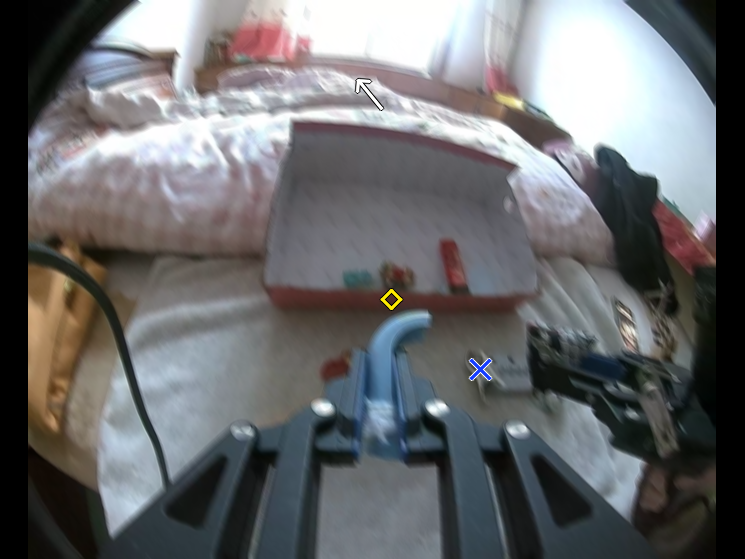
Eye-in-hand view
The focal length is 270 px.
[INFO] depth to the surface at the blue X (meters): 0.22
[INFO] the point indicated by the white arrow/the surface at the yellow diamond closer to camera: surface at the yellow diamond
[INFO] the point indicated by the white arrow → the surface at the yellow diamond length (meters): 1.19
